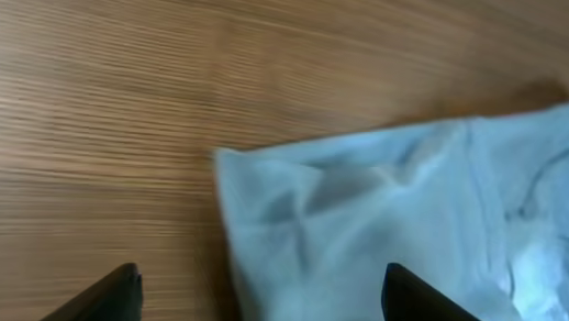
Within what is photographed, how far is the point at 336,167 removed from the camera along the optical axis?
0.773ft

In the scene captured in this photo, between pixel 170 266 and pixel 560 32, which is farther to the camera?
pixel 560 32

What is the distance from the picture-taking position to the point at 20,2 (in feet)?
0.523

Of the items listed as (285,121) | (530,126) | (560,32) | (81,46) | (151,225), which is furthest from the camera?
(560,32)

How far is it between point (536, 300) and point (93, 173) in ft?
1.140

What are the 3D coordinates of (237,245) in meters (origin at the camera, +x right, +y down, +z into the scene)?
(-0.028, 0.050, 0.210)

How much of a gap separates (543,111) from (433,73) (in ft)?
0.423

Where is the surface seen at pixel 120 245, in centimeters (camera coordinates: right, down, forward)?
(-8.8, 4.5, 18.6)

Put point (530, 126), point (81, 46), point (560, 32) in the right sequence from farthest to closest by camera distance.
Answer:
point (560, 32), point (530, 126), point (81, 46)

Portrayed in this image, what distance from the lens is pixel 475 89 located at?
11.14 inches

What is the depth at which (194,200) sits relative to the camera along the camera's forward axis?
0.200 meters

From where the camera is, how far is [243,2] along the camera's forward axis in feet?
0.666

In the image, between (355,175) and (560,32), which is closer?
(355,175)

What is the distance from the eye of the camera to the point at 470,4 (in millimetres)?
274

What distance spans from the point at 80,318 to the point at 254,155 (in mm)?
153

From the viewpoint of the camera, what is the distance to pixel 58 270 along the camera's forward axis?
0.175 meters

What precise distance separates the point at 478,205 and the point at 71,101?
0.284 meters

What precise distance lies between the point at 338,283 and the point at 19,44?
0.223 m

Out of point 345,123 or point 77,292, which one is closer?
point 77,292

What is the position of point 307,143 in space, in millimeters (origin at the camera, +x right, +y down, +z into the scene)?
(14, -11, 226)

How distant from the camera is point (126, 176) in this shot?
0.185 meters

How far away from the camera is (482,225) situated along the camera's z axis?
0.284 metres

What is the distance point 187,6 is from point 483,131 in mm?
233
